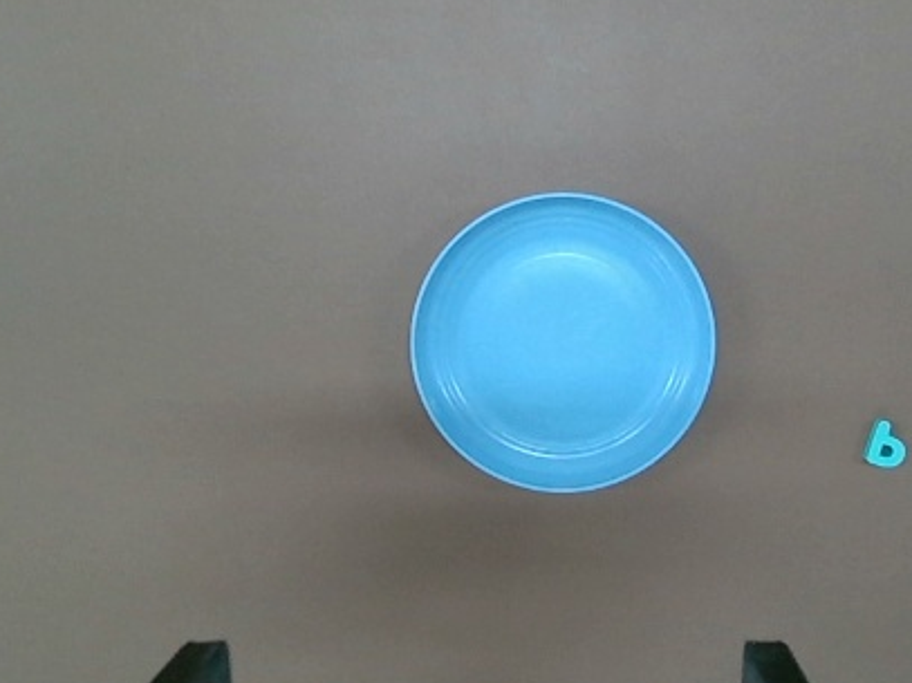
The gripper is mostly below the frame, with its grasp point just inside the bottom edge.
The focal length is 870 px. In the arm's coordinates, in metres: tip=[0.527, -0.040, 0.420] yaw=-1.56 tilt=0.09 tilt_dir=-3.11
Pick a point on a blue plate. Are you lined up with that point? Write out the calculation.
Blue plate: pixel (565, 332)
Where the gripper would land: (527, 314)
Offset right in the picture ≈ 0.025 m
Offset up in the picture ≈ -0.012 m
Picture right, in the arm's axes = (cos(yaw), sin(yaw)) = (cos(-1.56), sin(-1.56)) = (0.011, -1.000)
Picture up, in the arm's axes = (-sin(yaw), cos(yaw)) = (1.000, 0.011)
Move = offset right × picture right + offset up × picture up = 0.025 × (0.011, -1.000) + (-0.012) × (1.000, 0.011) = (-0.012, -0.025) m
New position = tip + move = (0.527, -0.040) + (-0.012, -0.025) = (0.515, -0.065) m
Length of the move = √((-0.012)² + (-0.025)²) = 0.028 m
Lined up (within 0.02 m)? 0.028 ≥ 0.02, so no
